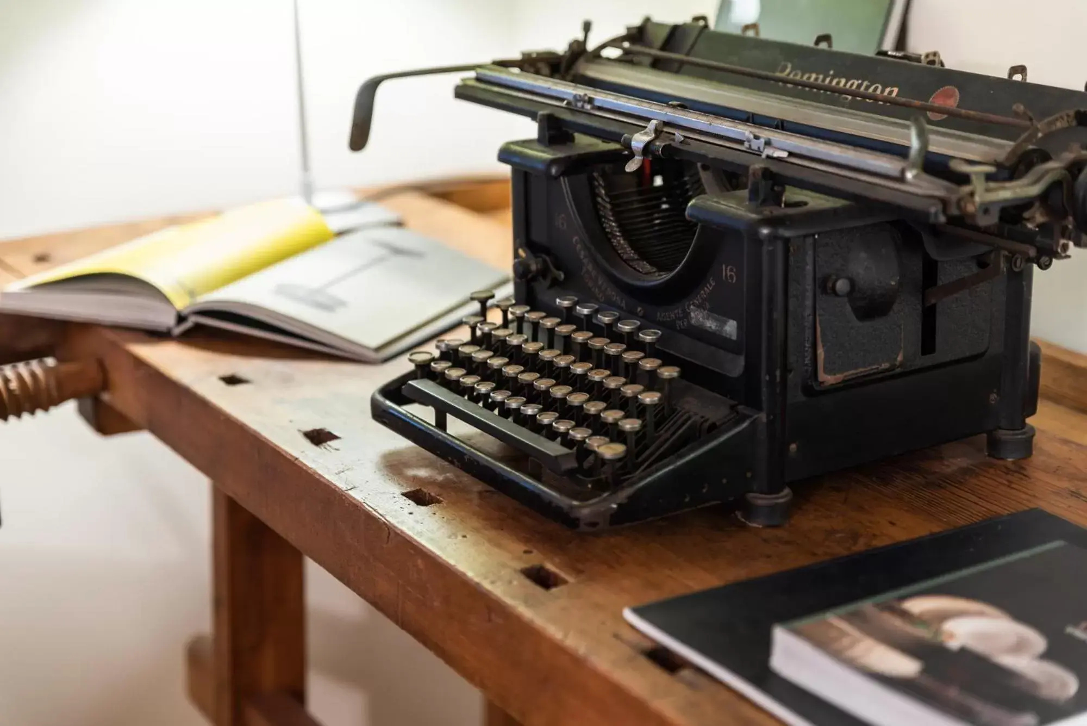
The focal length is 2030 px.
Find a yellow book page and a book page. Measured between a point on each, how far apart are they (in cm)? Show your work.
Yellow book page: pixel (202, 250), depth ~ 175.9 cm
Book page: pixel (357, 288), depth ~ 172.9 cm
Difference across the image ~ 14.1 cm
Depth difference = 175.9 - 172.9 = 3.0 cm
Distance = sqrt(difference across the image**2 + depth difference**2) = sqrt(14.1**2 + 3.0**2) = 14.4 cm
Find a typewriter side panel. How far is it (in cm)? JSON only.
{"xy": [902, 358], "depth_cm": 132.8}
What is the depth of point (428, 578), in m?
1.28
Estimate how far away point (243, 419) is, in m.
1.49
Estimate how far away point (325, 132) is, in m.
2.28
